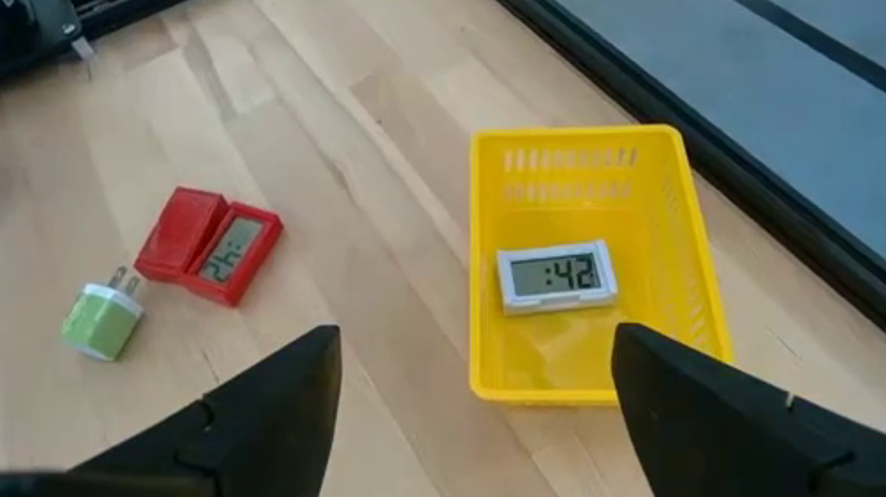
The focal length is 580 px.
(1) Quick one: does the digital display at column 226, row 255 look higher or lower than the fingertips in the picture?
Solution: Higher.
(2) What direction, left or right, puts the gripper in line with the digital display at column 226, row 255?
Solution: Left.
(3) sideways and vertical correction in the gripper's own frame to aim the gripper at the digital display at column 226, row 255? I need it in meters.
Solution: 0.135 meters left / 0.071 meters down.
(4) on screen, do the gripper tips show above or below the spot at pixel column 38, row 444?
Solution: Above.
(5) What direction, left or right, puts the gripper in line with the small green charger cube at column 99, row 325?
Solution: Left.
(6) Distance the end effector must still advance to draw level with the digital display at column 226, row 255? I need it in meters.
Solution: 0.234 meters.
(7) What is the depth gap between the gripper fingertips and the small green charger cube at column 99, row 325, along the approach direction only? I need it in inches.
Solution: 7.5 inches.
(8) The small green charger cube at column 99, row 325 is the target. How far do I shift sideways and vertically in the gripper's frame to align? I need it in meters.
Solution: 0.195 meters left / 0.096 meters down.
